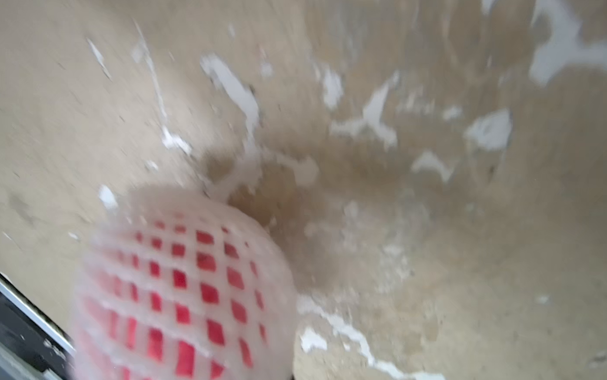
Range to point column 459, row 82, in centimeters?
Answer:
Depth: 12.2 centimeters.
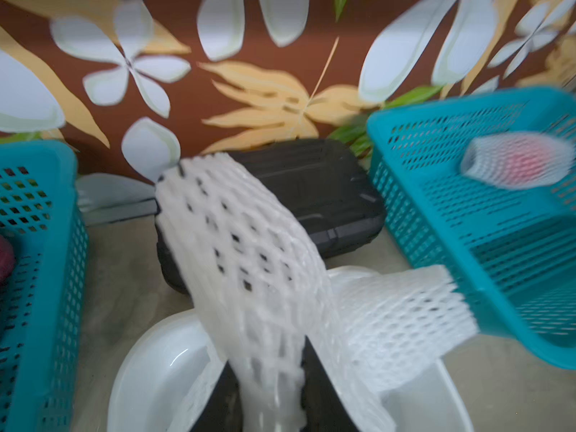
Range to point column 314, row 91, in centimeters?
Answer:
Depth: 29.6 centimeters.
